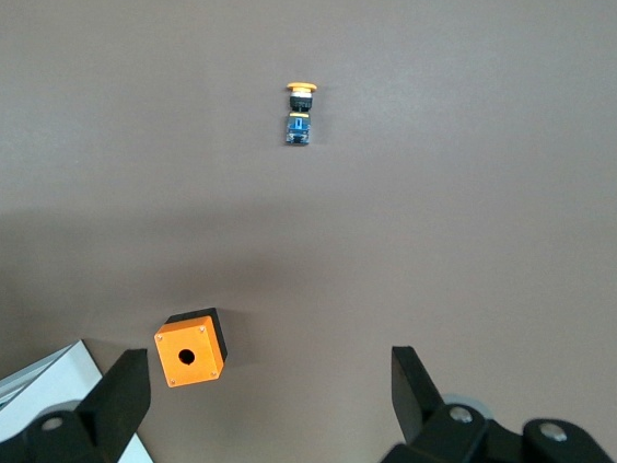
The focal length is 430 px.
In which lateral direction, left or right, does the orange box @ <189, 342> sit relative to the gripper?
Answer:
Left.
Along the gripper's forward direction, how far do the fingertips have left to the orange box @ <189, 342>? Round it. Spell it out.
Answer:
Thirty-eight centimetres.
